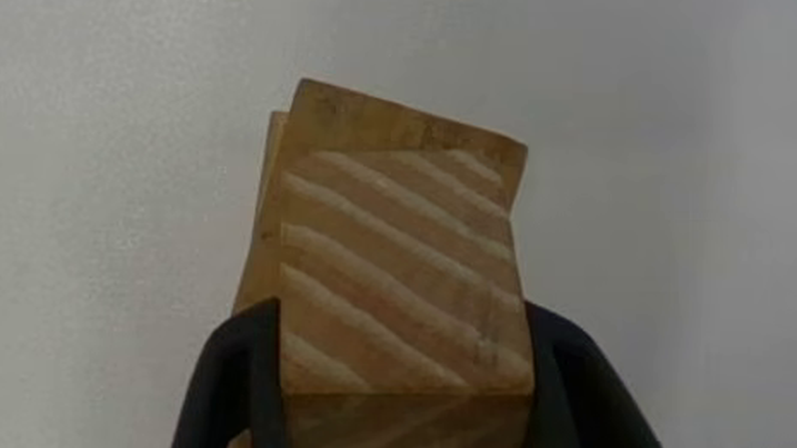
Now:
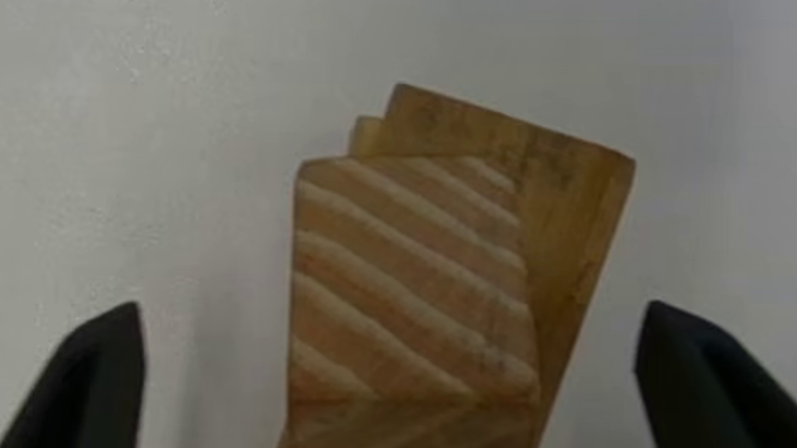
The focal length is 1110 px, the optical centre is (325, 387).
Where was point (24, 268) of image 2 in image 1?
out of view
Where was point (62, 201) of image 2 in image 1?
[3, 200]
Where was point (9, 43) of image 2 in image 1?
out of view
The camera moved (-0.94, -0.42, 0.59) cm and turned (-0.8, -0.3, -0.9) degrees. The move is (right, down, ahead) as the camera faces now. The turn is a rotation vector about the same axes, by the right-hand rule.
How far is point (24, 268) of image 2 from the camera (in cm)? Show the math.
In image 1: out of view, so can't triangulate
Depth: about 16.7 cm
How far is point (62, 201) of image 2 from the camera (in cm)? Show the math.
In image 1: (3, 200)
Lens distortion: small
With the camera's turn undone = (3, 200) rotated by (0.8, 0.3, 0.9) degrees = (12, 179)
Shift in x = 12 - 62 = -50 px
Pixels from centre = 12 - 325 = -313 px
Depth = (focal length * move right - pixels from centre * move ahead) / shift = (1110 * (-0.94) - (-313) * 0.59) / (-50) = (-1043.4 - (-184.67)) / (-50) = -858.73 / (-50) = 17.2 cm
